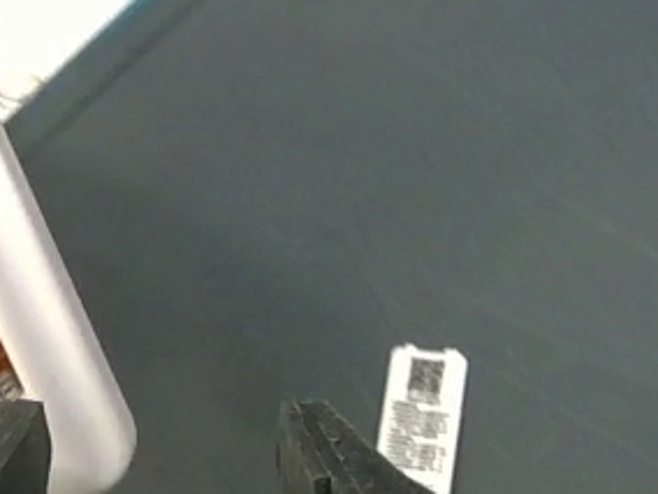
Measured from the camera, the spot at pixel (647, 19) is 0.311 m away.
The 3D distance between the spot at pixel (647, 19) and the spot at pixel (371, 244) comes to 0.112 m.
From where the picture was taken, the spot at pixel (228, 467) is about 0.305 m away.
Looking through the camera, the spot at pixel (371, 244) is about 0.312 m away.
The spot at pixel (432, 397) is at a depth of 0.294 m.
